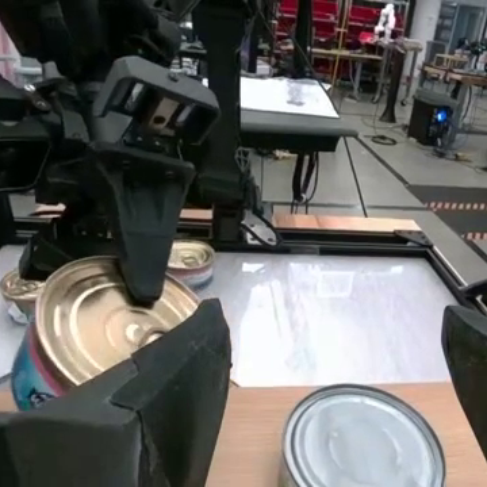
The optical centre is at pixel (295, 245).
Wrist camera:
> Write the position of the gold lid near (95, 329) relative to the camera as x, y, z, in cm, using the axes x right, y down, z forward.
(-9.4, 3.8, 20.0)
